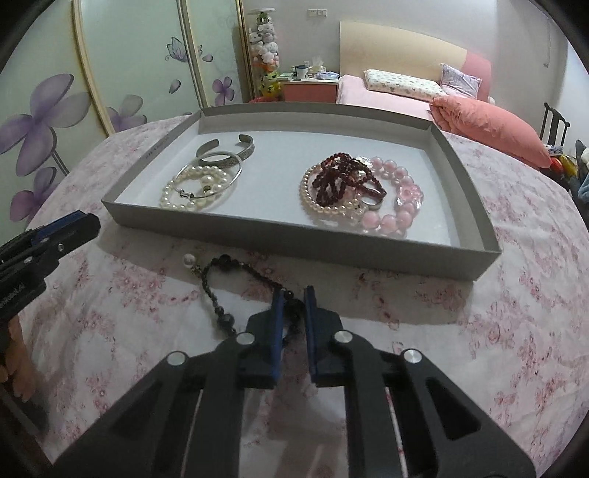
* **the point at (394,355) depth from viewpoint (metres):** 0.071
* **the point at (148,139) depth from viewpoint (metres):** 0.321
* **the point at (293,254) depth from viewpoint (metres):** 0.142
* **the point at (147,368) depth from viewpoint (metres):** 0.102
